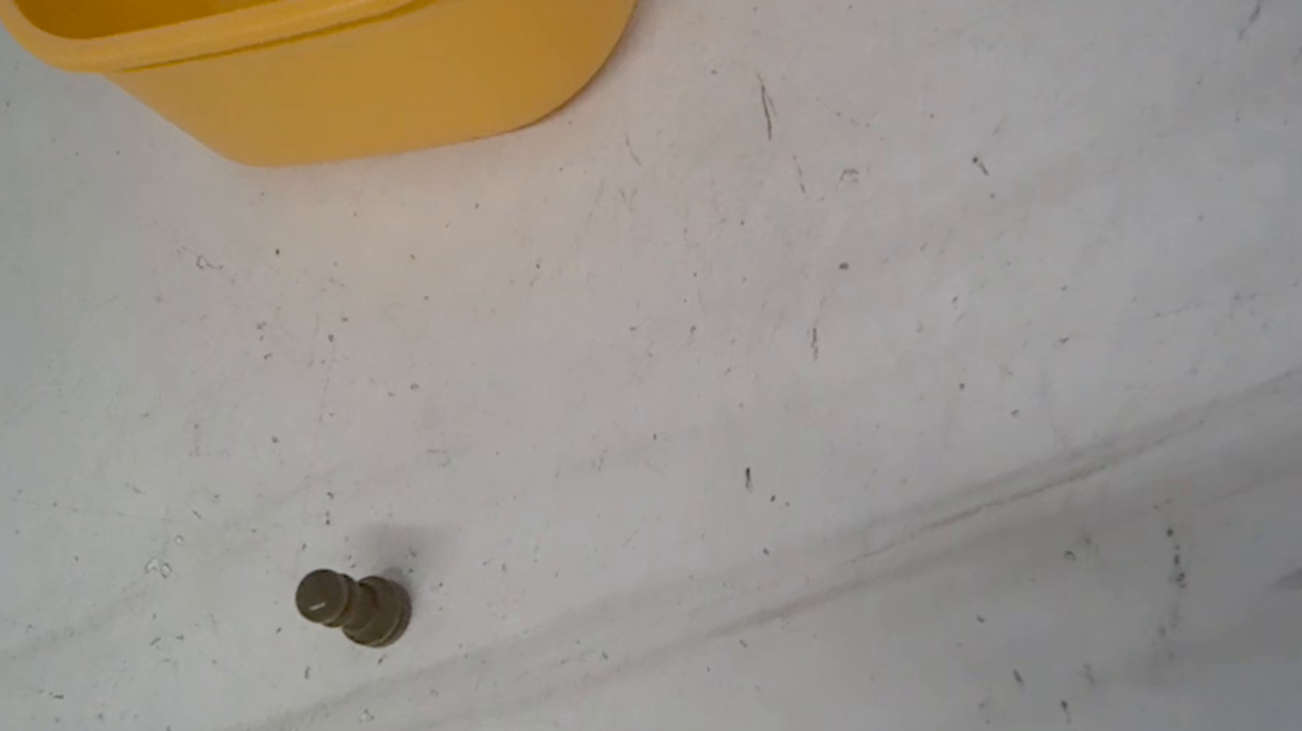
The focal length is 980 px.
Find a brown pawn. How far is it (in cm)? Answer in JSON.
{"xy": [354, 605], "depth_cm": 21.7}
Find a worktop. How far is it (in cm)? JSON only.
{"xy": [1249, 390], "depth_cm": 18.4}
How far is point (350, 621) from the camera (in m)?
0.217
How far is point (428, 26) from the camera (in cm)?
20.8
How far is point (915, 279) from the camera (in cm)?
21.2
